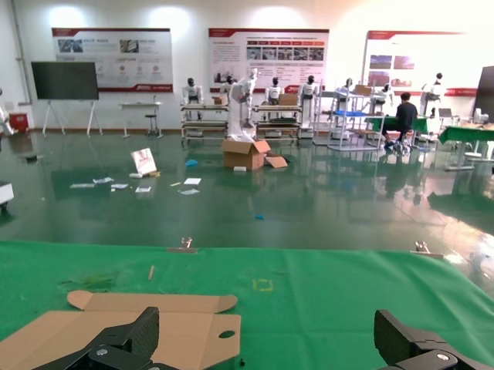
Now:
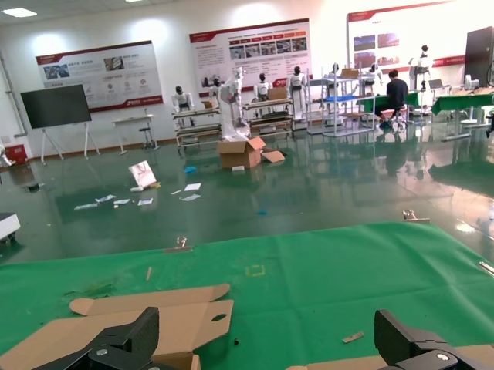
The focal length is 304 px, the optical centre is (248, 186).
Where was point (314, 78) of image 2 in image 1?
[326, 89]
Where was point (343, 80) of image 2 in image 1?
[354, 96]
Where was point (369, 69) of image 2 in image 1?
[382, 89]
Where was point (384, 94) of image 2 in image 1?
[394, 115]
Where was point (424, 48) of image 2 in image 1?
[439, 76]
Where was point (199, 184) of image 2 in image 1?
[199, 179]
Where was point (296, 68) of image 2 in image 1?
[310, 77]
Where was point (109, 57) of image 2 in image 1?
[125, 39]
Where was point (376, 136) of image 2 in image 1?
[379, 156]
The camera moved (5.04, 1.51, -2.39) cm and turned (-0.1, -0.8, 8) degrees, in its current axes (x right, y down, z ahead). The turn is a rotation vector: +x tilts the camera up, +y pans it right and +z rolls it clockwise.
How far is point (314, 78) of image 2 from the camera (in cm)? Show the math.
In image 1: (326, 89)
Lens distortion: small
Corrected for the turn = (326, 89) rotated by (0.1, 0.8, -8) degrees = (316, 78)
Parallax in x = 316 − 314 = 2 px, too small to triangulate
Depth by eye ≈ 666.3 cm
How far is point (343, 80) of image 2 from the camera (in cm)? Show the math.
In image 1: (354, 96)
Lens distortion: small
Corrected for the turn = (354, 96) rotated by (0.1, 0.8, -8) degrees = (345, 81)
Parallax in x = 345 − 343 = 2 px, too small to triangulate
Depth by eye ≈ 604.2 cm
